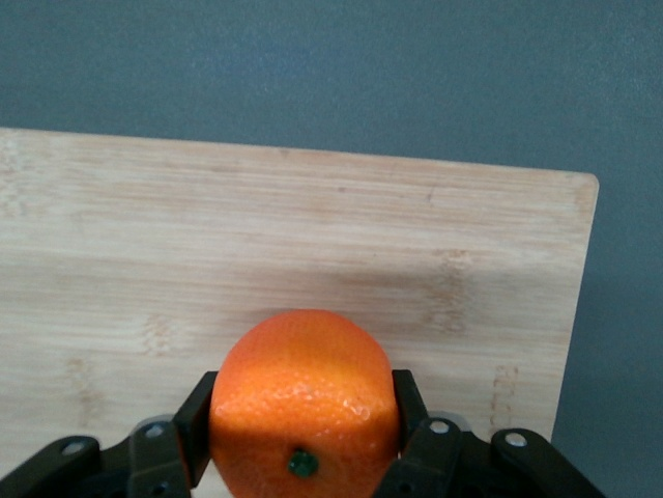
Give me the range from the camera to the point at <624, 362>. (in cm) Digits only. 18.7
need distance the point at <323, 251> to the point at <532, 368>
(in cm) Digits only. 10.5
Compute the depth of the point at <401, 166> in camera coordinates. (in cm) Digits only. 16.1
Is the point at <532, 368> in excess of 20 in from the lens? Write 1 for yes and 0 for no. 0
